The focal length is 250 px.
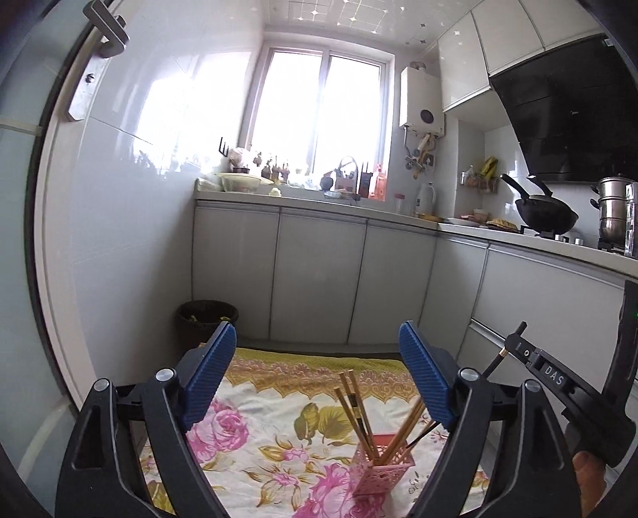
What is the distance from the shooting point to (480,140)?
1.350 m

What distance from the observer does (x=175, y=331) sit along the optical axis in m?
0.869

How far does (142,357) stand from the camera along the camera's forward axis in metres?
0.577

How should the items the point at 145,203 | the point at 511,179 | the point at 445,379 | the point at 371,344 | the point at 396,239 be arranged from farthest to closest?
1. the point at 371,344
2. the point at 396,239
3. the point at 511,179
4. the point at 145,203
5. the point at 445,379

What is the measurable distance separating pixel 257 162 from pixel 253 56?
876mm

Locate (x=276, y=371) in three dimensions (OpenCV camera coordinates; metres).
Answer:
(-0.109, 0.281, 0.578)

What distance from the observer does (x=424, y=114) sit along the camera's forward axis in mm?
1420

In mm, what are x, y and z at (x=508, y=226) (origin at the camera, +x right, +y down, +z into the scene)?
(1015, -187, 1023)

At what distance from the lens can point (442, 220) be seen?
1.408 m

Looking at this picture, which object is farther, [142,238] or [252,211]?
[252,211]

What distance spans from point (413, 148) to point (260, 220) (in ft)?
4.088

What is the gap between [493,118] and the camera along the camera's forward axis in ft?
3.569

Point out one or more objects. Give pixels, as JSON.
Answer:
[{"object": "pink holder", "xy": [382, 464]}]

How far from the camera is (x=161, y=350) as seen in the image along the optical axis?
0.727m

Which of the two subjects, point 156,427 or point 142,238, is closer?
point 156,427

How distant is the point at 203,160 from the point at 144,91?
2.059 ft

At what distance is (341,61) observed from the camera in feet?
5.108

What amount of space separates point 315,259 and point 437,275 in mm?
624
